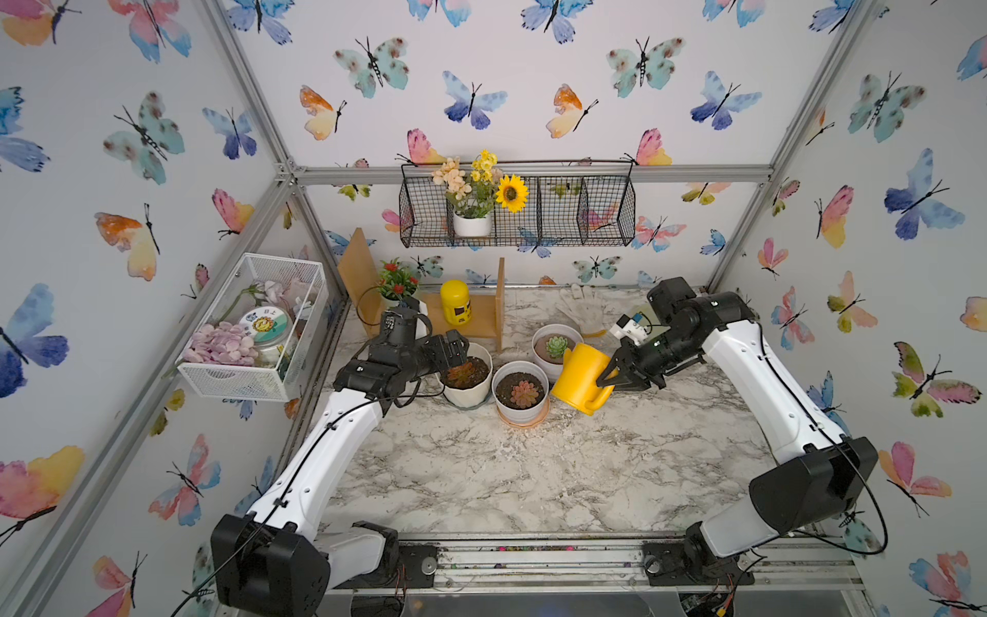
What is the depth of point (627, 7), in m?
0.73
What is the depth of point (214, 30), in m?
0.71
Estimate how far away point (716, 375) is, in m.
1.04
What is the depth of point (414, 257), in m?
1.19
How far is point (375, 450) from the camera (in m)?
0.91
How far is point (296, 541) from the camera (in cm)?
38.6
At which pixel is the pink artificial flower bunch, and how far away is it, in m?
(215, 343), 0.595 m
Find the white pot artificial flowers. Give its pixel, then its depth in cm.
(474, 192), 87.7 cm
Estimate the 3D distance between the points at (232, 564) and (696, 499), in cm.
83.0
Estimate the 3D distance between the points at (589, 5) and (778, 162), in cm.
56.9
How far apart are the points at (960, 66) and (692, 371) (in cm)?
71.4
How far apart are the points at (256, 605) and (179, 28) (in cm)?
89.8
